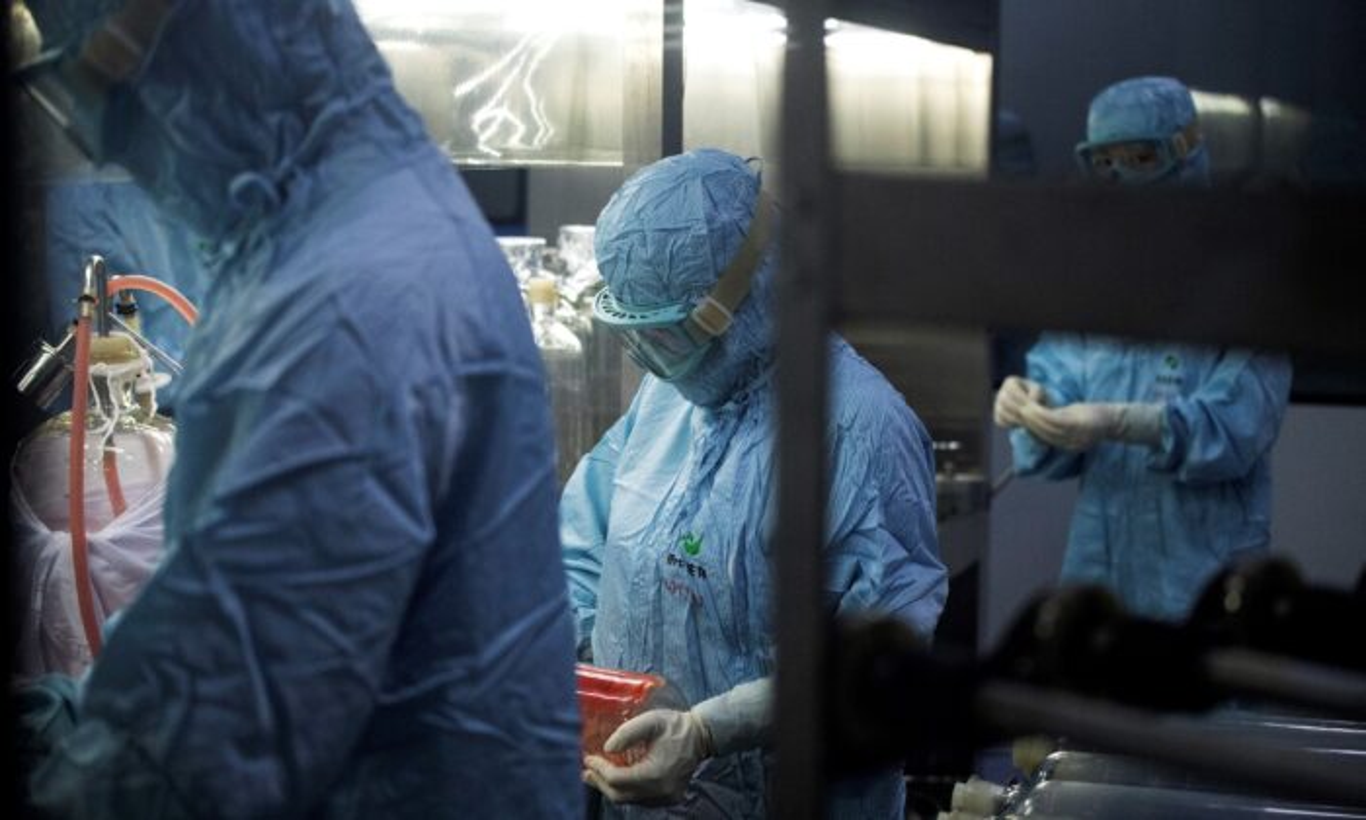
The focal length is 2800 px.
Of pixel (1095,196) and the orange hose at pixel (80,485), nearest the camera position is pixel (1095,196).
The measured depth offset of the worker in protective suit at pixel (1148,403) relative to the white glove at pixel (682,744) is 1.51 m.
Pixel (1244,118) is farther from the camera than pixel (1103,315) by 3.15 m.
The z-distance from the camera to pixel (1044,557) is 6.11 m.
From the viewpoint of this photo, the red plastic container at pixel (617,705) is 3.48 m away.
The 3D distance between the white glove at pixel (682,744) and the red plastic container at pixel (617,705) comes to 0.13 m.
